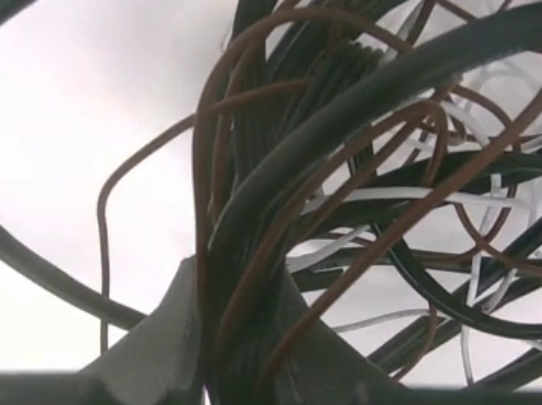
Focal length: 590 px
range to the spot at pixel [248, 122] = 0.13 metres
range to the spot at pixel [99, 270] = 0.26 metres
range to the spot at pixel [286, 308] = 0.11 metres
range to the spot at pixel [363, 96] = 0.10 metres
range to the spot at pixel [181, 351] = 0.09 metres
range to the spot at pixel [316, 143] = 0.10 metres
